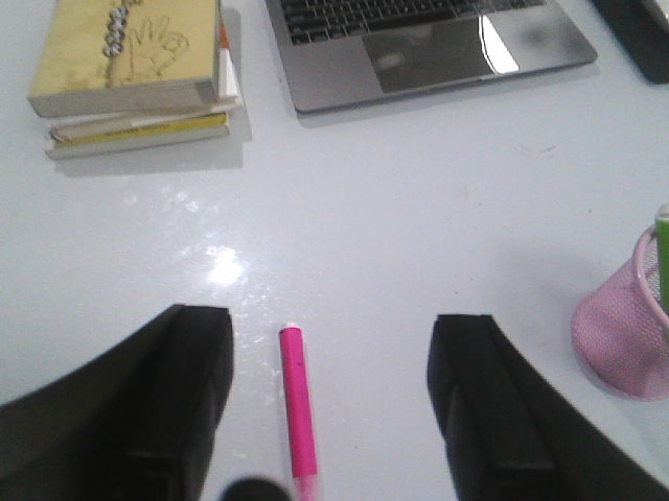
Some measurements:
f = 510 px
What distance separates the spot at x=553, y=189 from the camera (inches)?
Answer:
about 16.8 inches
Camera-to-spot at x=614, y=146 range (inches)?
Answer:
about 17.8 inches
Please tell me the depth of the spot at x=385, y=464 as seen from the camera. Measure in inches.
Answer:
about 12.6 inches
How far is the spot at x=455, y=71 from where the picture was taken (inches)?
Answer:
about 19.2 inches
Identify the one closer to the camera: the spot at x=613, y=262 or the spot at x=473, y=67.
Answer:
the spot at x=613, y=262
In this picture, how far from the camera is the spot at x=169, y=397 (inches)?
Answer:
about 3.4 inches
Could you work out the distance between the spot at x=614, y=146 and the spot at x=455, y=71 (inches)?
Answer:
about 6.1 inches
